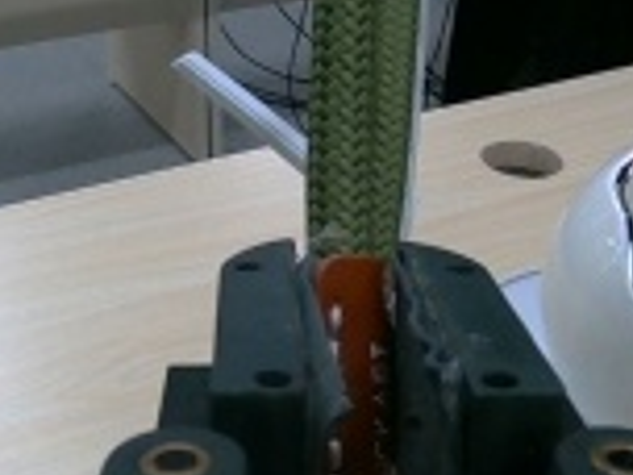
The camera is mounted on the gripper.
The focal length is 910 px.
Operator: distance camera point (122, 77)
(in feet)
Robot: 7.8 ft
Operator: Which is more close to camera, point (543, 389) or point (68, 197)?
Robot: point (543, 389)
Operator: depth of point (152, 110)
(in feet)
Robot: 7.3 ft
